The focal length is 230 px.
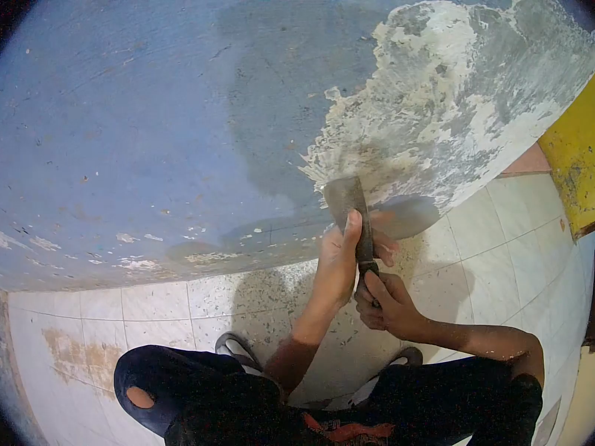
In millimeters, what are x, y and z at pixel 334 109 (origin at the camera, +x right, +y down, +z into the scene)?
(27, -85, 156)

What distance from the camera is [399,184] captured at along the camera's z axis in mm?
294

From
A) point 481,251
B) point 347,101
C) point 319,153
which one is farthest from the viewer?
point 481,251

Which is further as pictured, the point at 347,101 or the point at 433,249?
the point at 433,249

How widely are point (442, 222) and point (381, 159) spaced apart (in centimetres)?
63.5

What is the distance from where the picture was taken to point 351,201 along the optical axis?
0.833 ft

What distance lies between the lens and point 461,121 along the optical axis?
0.17 m

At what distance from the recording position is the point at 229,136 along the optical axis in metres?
0.16

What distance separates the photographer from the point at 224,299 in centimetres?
62.9

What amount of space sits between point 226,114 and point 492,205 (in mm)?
1080

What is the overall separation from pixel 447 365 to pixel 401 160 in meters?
0.67

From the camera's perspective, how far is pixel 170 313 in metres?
0.61

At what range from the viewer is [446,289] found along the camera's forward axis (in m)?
0.62

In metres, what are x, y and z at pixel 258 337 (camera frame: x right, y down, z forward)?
(-0.113, 0.323, 0.587)

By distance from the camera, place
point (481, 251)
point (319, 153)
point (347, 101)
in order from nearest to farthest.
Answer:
point (347, 101), point (319, 153), point (481, 251)

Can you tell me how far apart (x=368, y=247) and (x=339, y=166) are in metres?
0.10

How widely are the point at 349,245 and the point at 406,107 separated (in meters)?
0.16

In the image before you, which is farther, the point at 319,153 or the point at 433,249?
the point at 433,249

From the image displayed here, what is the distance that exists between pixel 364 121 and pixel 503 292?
92.8 cm

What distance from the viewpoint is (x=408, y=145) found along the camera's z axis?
0.687 feet

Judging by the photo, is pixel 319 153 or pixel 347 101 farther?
pixel 319 153

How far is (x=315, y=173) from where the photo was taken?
0.789 ft

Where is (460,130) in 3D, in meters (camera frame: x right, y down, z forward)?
(0.174, -0.101, 0.185)
